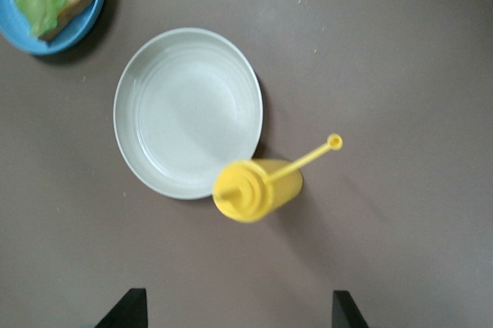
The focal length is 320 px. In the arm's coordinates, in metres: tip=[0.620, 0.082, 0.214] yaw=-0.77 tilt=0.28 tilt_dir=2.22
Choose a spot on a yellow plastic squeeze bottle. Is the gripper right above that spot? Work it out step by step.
Yellow plastic squeeze bottle: pixel (251, 188)
Where the gripper would land: (301, 220)
Offset right in the image ≈ -0.013 m
Offset up in the image ≈ 0.050 m
Image right, in the arm's axes = (cos(yaw), sin(yaw)) = (cos(-0.77), sin(-0.77)) = (0.718, -0.696)
Image up, in the arm's axes = (-sin(yaw), cos(yaw)) = (0.696, 0.718)
Move = offset right × image right + offset up × image up = -0.013 × (0.718, -0.696) + 0.050 × (0.696, 0.718) = (0.025, 0.045) m
Target = tip + move = (0.620, 0.082) + (0.025, 0.045) = (0.645, 0.127) m
Distance to move = √(0.025² + 0.045²) = 0.051 m
Lined up (within 0.02 m)? 0.051 ≥ 0.02, so no
